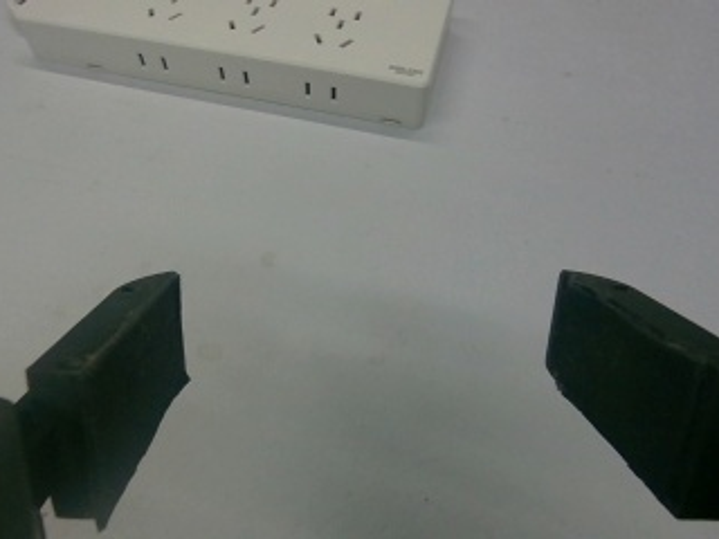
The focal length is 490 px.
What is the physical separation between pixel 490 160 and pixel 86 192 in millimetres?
180

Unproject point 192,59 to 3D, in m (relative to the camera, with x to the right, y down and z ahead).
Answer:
(-0.081, -0.102, 0.229)

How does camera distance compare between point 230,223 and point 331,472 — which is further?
point 230,223

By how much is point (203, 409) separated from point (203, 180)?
0.102 m

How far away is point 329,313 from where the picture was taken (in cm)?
17.9

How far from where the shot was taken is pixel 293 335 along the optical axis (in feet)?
0.570

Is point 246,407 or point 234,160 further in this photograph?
point 234,160

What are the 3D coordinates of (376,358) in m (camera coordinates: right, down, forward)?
(0.006, 0.031, 0.171)

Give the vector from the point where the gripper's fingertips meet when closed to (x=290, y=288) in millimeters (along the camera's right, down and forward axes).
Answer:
(-26, 1, 72)

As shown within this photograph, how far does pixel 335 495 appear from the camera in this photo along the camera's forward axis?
5.78 inches

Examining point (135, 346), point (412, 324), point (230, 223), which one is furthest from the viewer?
point (230, 223)

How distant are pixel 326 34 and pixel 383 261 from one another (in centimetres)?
11.7

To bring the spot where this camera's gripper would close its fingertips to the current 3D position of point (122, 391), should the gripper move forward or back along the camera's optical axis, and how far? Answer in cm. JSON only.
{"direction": "back", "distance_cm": 4.4}

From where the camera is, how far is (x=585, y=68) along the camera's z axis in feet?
0.865

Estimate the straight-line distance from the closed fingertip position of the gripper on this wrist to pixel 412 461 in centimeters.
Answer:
6.9

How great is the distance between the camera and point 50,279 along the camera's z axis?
0.181m

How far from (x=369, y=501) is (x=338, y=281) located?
0.077 m

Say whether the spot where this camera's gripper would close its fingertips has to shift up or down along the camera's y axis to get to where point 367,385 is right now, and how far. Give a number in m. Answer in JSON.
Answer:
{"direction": "down", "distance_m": 0.033}

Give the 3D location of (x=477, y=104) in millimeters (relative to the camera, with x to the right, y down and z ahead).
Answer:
(57, -81, 245)

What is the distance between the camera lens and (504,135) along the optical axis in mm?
234

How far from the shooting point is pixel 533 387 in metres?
0.169

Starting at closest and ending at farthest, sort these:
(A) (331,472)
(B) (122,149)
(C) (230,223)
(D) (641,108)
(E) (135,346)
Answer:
(E) (135,346) → (A) (331,472) → (C) (230,223) → (B) (122,149) → (D) (641,108)

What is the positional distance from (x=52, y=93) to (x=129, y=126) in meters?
0.053

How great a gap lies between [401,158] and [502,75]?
0.082 m

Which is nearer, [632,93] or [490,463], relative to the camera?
[490,463]

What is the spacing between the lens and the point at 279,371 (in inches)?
6.55

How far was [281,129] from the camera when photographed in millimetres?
230
